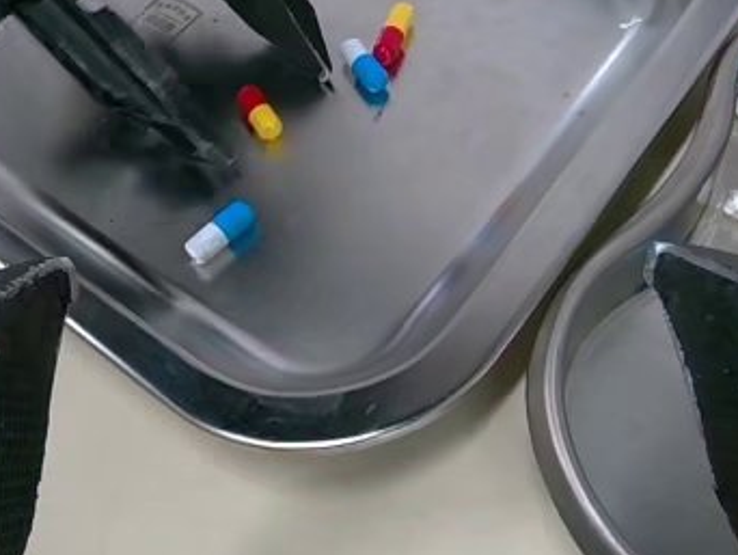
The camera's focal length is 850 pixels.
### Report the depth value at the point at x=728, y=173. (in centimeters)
around 21.1 centimeters

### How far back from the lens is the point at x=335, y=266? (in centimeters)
around 20.9 centimeters

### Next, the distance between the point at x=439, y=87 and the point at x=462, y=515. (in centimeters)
around 12.1 centimeters

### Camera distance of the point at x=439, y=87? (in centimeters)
around 23.8 centimeters

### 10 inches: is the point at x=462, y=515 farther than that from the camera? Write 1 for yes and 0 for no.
0

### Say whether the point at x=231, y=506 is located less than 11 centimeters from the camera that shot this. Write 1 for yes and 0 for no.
0

